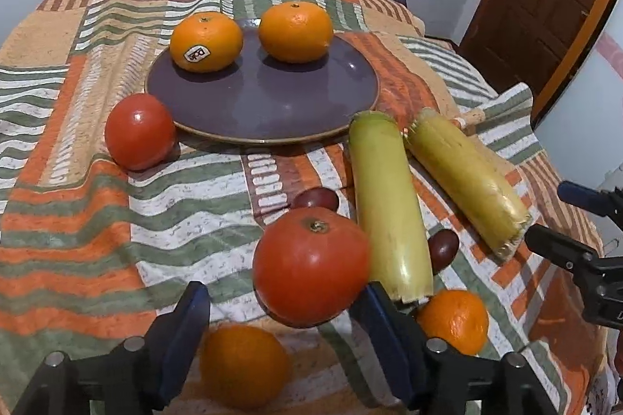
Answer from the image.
Is this statement true or false: the small orange @ x=454, y=316 is not to the left of the tomato @ x=312, y=256? True
To crop the small orange @ x=454, y=316 out of this picture while leaving the tomato @ x=312, y=256 in, which edge, right or left, should the crop come from? Right
